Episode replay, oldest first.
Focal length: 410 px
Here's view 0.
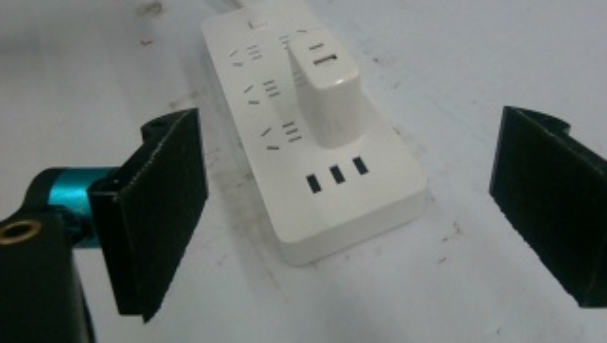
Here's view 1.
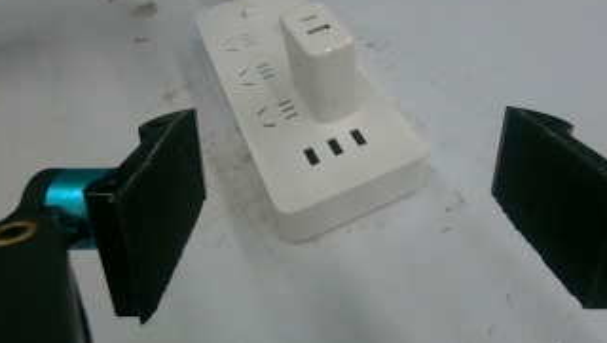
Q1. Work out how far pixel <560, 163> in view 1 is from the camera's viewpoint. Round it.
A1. Pixel <560, 163> in view 1 appears at a camera distance of 9 cm.

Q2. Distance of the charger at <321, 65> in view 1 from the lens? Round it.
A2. The distance from the camera to the charger at <321, 65> in view 1 is 20 cm.

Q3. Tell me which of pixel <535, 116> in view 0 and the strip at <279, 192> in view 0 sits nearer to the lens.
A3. Of pixel <535, 116> in view 0 and the strip at <279, 192> in view 0, the lower depth value goes to pixel <535, 116> in view 0.

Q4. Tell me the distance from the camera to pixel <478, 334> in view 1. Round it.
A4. Pixel <478, 334> in view 1 sits 18 cm from the camera.

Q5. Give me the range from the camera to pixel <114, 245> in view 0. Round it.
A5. The distance from the camera to pixel <114, 245> in view 0 is 8 cm.

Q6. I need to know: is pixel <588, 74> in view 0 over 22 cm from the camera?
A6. Yes.

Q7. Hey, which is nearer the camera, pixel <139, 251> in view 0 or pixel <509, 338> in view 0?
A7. Looking at pixel <139, 251> in view 0 and pixel <509, 338> in view 0, what sits nearer the lens is pixel <139, 251> in view 0.

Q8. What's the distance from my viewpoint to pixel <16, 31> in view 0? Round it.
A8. The image puts pixel <16, 31> in view 0 at a depth of 41 cm.

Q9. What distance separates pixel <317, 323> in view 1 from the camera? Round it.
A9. Relative to the camera, pixel <317, 323> in view 1 sits at a depth of 20 cm.

